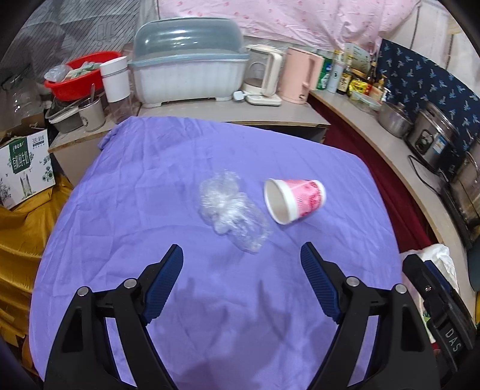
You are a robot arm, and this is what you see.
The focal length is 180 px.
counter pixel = (228,111)
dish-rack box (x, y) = (187,61)
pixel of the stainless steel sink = not in view
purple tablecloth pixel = (150,168)
